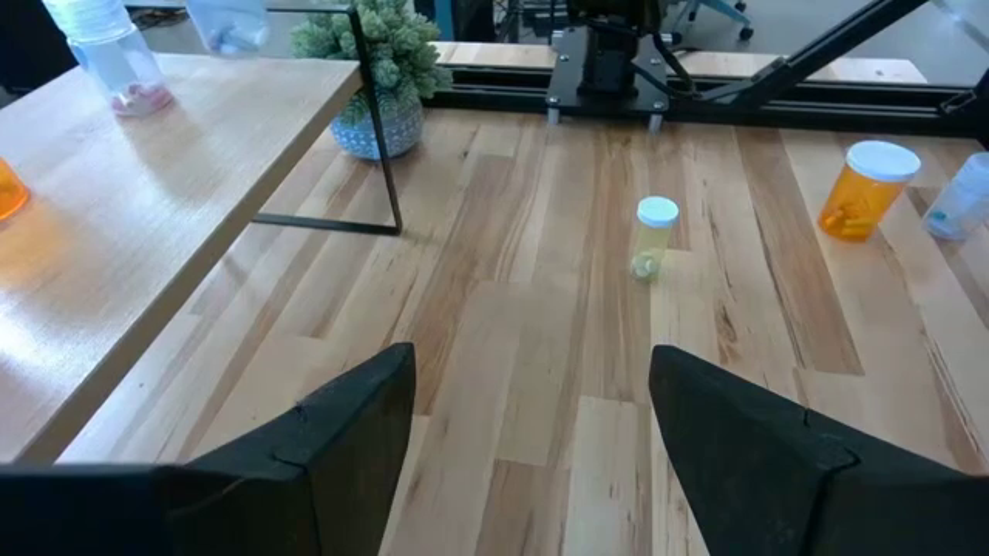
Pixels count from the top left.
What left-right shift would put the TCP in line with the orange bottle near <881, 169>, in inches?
Close to 10.3 inches to the right.
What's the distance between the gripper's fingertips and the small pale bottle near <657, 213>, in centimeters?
approx 25.2 centimeters
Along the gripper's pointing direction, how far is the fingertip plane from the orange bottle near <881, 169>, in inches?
It's 10.3 inches.
